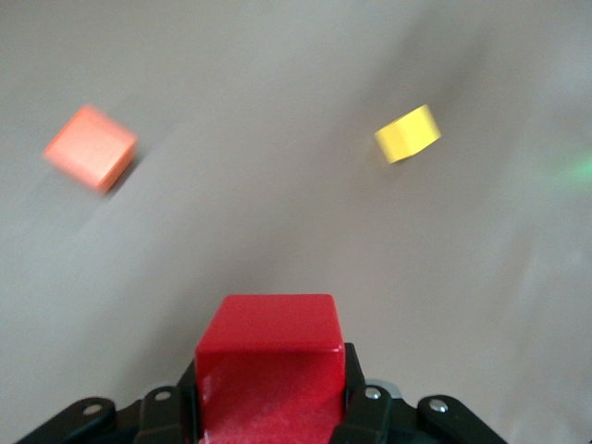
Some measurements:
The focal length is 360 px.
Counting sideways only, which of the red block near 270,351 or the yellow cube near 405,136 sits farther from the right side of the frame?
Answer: the red block
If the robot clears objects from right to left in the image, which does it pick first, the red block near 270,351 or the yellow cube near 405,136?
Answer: the yellow cube
